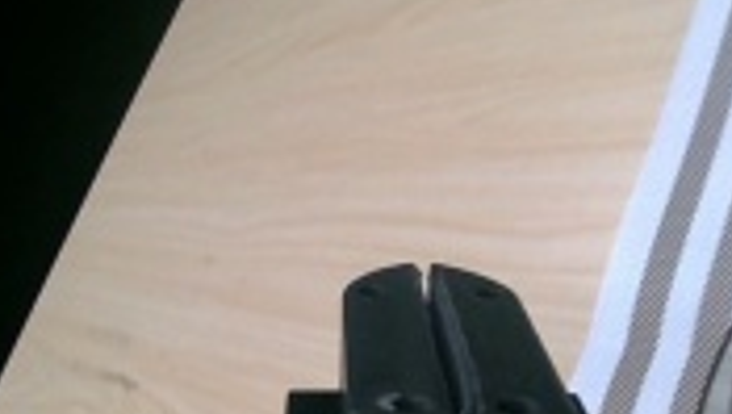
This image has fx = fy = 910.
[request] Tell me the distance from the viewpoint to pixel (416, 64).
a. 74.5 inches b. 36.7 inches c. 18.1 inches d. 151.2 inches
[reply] c
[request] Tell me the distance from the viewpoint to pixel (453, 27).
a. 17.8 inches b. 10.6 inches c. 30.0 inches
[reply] a
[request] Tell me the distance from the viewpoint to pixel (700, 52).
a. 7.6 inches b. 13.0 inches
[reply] b
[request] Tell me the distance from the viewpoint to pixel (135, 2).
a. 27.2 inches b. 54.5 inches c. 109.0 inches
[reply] b
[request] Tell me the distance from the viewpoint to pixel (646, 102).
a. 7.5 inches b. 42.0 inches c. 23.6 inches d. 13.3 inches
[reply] d
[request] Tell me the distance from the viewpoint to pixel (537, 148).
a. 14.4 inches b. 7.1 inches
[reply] a
